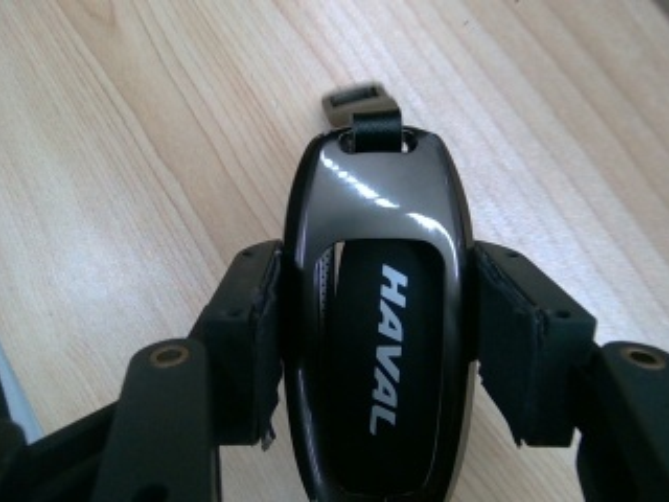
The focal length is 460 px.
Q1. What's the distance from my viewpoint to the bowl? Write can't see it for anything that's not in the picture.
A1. can't see it

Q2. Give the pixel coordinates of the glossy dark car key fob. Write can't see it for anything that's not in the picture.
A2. 379,199

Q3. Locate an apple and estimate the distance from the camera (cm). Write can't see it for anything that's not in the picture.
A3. can't see it

